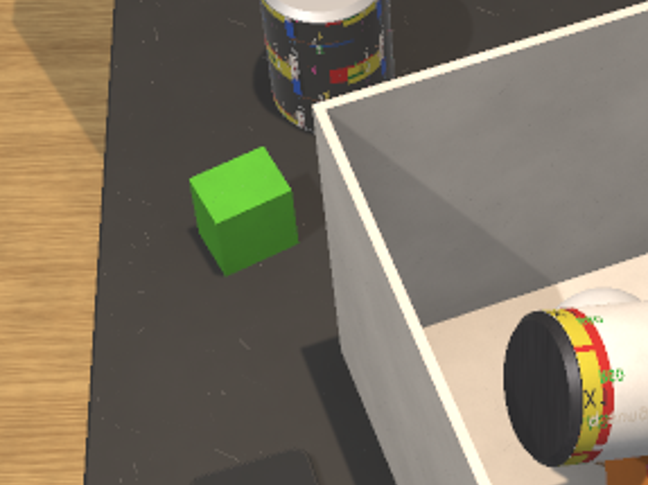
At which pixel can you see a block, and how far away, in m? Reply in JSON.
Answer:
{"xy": [244, 210], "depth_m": 1.370}

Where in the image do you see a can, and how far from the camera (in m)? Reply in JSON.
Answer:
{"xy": [324, 19], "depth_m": 1.375}

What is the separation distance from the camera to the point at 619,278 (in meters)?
1.385

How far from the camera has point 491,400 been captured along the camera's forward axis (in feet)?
4.412

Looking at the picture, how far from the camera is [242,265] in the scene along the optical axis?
1408 millimetres

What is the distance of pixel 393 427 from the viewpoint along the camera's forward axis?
4.151 ft

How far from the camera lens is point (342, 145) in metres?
1.220

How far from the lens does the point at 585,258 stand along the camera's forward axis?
1.375m
